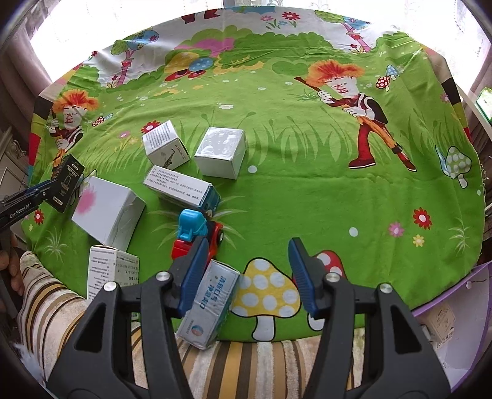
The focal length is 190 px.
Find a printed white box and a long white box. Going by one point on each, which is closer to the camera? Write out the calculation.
Printed white box: at (112, 273), depth ≈ 11.9 cm
Long white box: at (181, 187), depth ≈ 16.1 cm
Compare the depths: 11.9 < 16.1
Closer: printed white box
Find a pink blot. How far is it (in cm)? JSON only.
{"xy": [86, 200], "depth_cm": 16.5}
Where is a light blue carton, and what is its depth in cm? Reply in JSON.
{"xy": [210, 302], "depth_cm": 11.6}
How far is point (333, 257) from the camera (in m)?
0.152
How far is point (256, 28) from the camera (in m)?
0.327
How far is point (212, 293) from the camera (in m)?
0.119
